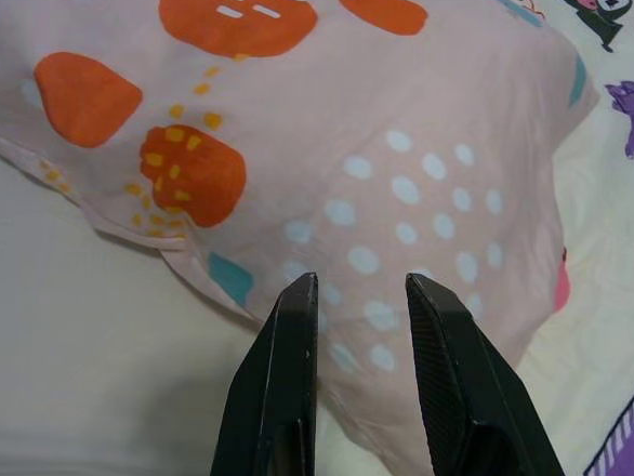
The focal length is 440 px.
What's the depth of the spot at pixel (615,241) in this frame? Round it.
38 centimetres

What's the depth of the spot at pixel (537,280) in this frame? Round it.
26 centimetres

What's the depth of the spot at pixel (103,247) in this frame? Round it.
33 centimetres

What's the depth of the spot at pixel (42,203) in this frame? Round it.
35 centimetres

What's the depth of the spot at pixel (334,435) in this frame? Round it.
27 centimetres

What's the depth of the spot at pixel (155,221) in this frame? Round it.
28 centimetres

